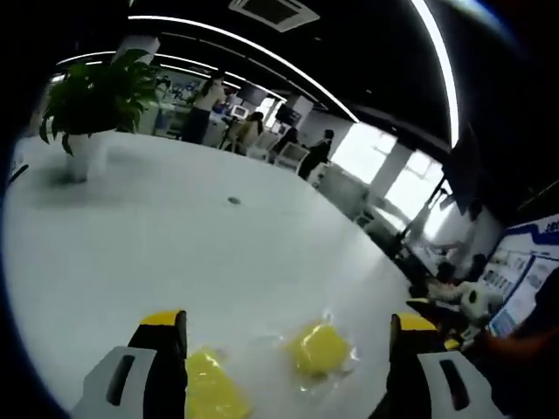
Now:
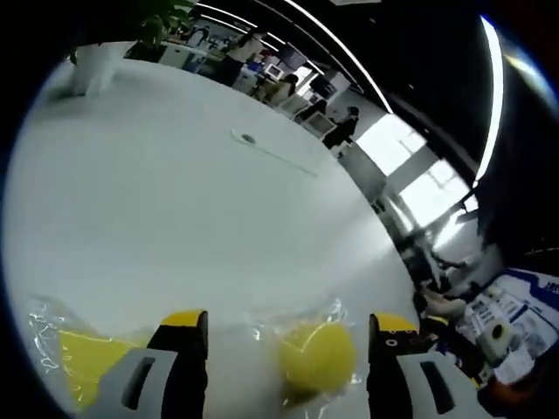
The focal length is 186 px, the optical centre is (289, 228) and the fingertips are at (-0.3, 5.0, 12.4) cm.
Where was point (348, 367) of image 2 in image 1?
[347, 349]
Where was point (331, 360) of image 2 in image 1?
[331, 347]
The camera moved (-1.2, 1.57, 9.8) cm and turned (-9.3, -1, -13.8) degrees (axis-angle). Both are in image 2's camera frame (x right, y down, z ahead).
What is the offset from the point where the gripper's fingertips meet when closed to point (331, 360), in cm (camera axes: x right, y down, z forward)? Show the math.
In image 1: (331, 347)
Lens distortion: large, but it has little effect on this depth
Without the rotation = (331, 347) rotated by (9.3, 1, 13.8) degrees = (307, 315)
Shift in y = 315 − 360 = -45 px
Pixels from centre = 315 − 228 = 87 px
Depth = (focal length × move down − pixels from centre × move ahead) / shift = (186 × 1.57 − 87 × 9.8) / (-45) = (292.02 − 852.6) / (-45) = -560.58 / (-45) = 12.5 cm
Right of the camera ≈ 3.6 cm
Down from the camera ≈ 11.2 cm
From the fingertips = (right, down, depth) − fingertips = (3.6, 11.2, 12.5) − (-0.3, 5.0, 12.4) = (3.9, 6.2, 0.1) cm
Between the fingers? no
